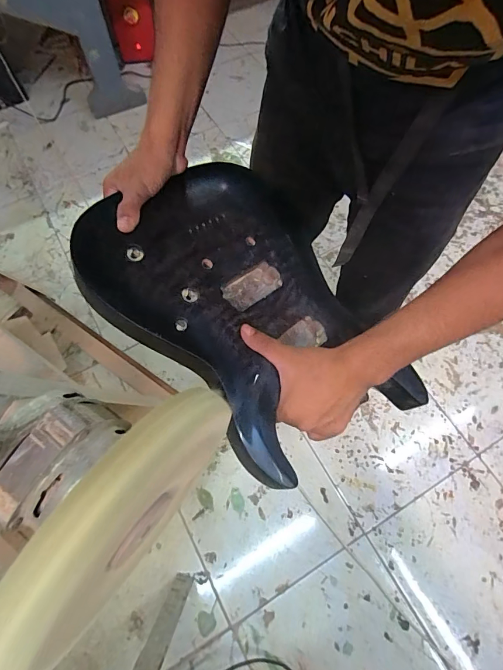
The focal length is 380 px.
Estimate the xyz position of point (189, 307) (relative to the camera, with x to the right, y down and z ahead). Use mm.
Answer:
(-67, -29, 405)

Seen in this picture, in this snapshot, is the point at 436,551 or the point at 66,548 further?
the point at 436,551

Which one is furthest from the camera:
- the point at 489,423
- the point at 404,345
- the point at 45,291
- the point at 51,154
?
the point at 51,154

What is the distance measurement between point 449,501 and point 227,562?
0.611m

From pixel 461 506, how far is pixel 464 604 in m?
0.222

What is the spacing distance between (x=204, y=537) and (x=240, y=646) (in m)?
0.246

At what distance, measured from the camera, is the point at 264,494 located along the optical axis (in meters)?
1.024

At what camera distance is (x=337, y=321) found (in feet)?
1.545

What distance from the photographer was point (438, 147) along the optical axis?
0.448 meters

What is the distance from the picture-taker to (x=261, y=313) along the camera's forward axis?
43.6 cm

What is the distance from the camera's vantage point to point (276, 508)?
1010mm

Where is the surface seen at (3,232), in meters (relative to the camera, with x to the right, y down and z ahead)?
(-0.893, -0.368, 1.352)

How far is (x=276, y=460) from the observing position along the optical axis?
387 mm

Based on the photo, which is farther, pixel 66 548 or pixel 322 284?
pixel 322 284

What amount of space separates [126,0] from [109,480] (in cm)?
202.1

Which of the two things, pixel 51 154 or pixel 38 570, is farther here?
pixel 51 154

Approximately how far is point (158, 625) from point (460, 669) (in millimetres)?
703

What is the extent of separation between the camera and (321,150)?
0.521 metres

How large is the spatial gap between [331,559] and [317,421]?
0.747 meters

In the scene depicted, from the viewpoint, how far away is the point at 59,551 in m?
0.222

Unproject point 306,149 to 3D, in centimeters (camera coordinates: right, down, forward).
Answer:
(7.7, -26.2, 53.1)

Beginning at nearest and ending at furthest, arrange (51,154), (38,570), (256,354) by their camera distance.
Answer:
(38,570), (256,354), (51,154)

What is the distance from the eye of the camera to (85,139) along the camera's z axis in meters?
1.560
